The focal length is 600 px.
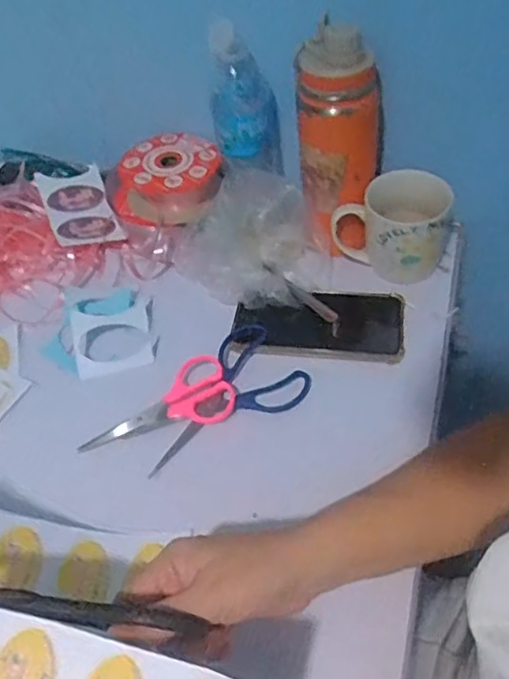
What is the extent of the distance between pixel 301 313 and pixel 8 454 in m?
0.30

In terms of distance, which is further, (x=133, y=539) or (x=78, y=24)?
(x=78, y=24)

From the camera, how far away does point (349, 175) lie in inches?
22.63

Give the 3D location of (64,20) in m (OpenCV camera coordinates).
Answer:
(-0.211, -0.356, 0.673)

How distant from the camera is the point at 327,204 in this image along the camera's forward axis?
61.1 centimetres

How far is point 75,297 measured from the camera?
2.137 feet

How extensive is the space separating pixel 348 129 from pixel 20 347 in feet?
1.28

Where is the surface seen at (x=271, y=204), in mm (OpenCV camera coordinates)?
(18, -138, 613)

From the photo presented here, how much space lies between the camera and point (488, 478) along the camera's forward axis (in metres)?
0.40

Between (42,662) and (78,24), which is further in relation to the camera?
(78,24)

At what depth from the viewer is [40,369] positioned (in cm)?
60.6

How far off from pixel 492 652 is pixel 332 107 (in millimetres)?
441

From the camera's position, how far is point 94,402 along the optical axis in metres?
0.58

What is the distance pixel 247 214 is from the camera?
1.976 feet

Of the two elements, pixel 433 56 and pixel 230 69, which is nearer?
pixel 433 56

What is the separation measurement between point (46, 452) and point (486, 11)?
48.8cm

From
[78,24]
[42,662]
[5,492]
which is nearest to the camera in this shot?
[42,662]

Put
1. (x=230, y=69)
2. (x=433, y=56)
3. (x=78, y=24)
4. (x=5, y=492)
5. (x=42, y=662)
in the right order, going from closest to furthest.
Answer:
(x=42, y=662) < (x=433, y=56) < (x=5, y=492) < (x=230, y=69) < (x=78, y=24)

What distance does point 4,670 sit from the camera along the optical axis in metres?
0.32

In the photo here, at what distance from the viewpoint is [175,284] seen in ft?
2.07

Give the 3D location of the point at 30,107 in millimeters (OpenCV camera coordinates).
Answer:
(-294, -305, 799)

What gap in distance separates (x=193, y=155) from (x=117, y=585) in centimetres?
45.3

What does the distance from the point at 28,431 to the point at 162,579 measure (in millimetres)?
249
